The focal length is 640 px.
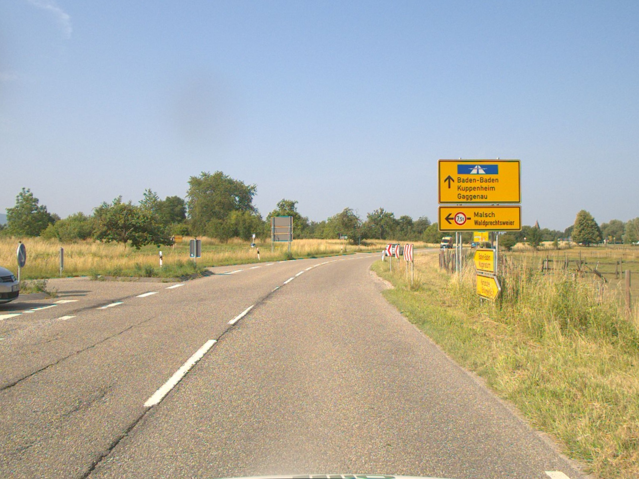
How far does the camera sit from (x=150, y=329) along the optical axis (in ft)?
37.3

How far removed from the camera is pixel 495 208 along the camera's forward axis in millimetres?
18375

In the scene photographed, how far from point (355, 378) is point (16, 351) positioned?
491cm

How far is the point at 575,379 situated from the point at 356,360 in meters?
2.72

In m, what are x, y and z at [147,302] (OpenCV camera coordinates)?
(-4.36, 1.53, 16.32)

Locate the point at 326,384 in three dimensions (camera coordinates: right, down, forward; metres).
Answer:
(0.08, 1.51, 7.06)

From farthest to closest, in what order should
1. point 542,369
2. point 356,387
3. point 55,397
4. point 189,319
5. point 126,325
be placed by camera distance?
point 189,319
point 126,325
point 542,369
point 356,387
point 55,397

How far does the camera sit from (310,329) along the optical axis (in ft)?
38.4

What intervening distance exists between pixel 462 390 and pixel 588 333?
5291mm

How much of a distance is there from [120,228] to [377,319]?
1791 inches

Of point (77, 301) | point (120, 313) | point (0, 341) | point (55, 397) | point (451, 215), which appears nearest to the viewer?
point (55, 397)

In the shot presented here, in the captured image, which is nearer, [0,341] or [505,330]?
[0,341]

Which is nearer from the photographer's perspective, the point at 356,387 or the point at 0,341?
the point at 356,387

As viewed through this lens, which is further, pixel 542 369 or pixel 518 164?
pixel 518 164

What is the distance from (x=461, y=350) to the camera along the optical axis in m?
9.04

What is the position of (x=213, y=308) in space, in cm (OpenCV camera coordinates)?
(-249, 154, 1510)

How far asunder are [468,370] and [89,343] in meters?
5.61

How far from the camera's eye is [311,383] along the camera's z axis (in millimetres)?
7162

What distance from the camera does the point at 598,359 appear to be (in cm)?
905

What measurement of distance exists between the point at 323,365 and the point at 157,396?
8.28 ft

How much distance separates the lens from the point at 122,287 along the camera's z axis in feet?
71.5

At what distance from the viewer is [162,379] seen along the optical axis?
285 inches

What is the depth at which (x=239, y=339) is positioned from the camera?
10.4m
